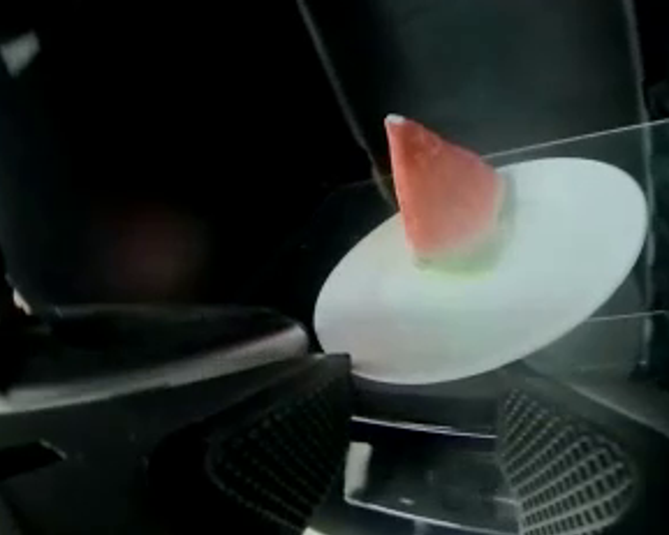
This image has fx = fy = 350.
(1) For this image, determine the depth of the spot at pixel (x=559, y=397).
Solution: around 66 mm
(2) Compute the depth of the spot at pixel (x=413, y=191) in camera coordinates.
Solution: around 139 mm
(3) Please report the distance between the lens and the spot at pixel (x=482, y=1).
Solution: around 208 mm
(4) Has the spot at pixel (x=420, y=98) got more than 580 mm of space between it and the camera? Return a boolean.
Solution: false
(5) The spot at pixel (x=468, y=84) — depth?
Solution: around 262 mm
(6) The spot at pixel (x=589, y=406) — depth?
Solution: around 58 mm
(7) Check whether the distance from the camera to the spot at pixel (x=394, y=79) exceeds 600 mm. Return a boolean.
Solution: false
